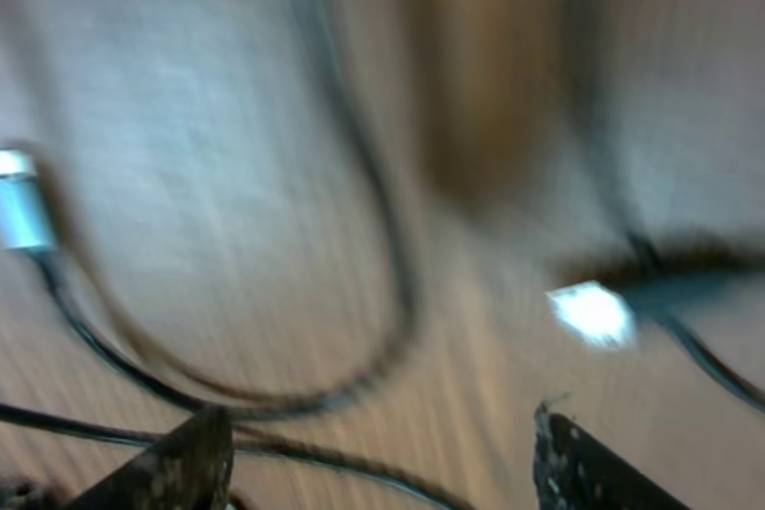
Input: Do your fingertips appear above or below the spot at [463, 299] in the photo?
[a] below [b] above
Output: [a]
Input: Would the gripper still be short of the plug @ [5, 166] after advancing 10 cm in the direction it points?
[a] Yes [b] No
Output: [b]
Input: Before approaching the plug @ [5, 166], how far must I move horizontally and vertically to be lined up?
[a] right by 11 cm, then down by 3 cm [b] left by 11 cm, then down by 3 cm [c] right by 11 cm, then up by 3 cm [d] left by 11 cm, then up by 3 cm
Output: [d]
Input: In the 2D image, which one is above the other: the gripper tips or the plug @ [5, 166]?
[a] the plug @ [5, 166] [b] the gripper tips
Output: [a]
